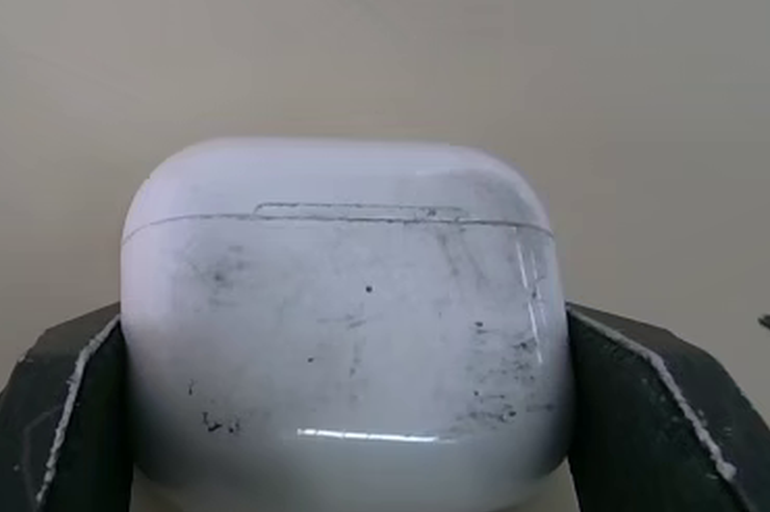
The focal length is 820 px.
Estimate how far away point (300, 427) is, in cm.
8.2
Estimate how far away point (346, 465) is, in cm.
8.2
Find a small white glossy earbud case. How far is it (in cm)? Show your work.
Pixel: (346, 304)
Endpoints: (126, 333), (565, 323)
Span in pixels = √((565 − 126)² + (333 − 323)²) = 439 px
Real span ≈ 4.7 cm
Depth = focal length × real span / span in pixels = 820 × 4.7 / 439 = 8.8 cm
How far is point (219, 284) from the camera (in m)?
0.09
